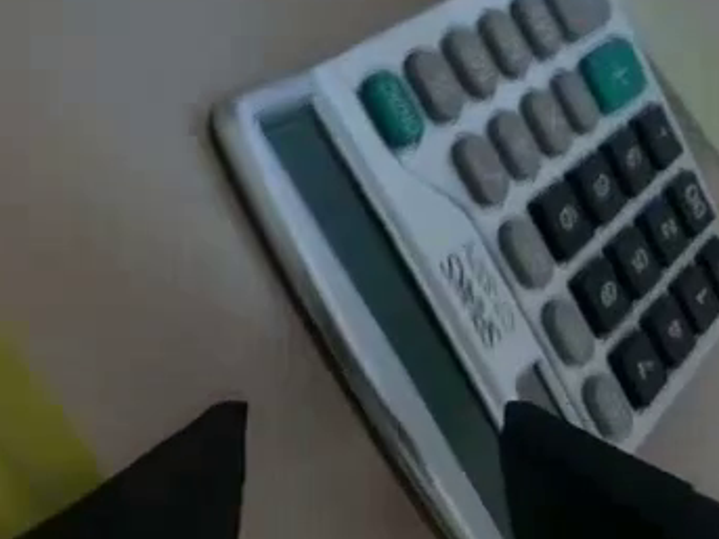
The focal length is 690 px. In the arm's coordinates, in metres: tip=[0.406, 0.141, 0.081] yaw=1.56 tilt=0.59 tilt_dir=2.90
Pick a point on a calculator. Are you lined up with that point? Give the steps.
Calculator: pixel (508, 250)
Where the gripper would land: (294, 443)
Offset right in the picture ≈ 0.059 m
Offset up in the picture ≈ 0.054 m
Picture right, in the arm's axes = (cos(yaw), sin(yaw)) = (cos(1.56), sin(1.56)) = (0.011, 1.000)
Picture up, in the arm's axes = (-sin(yaw), cos(yaw)) = (-1.000, 0.011)
Move = offset right * picture right + offset up * picture up = 0.059 * (0.011, 1.000) + 0.054 * (-1.000, 0.011) = (-0.053, 0.060) m
Target = tip + move = (0.406, 0.141) + (-0.053, 0.060) = (0.353, 0.201) m
Length of the move = sqrt((-0.053)^2 + 0.060^2) = 0.080 m
Lined up (within 0.02 m)? 0.080 >= 0.02, so no
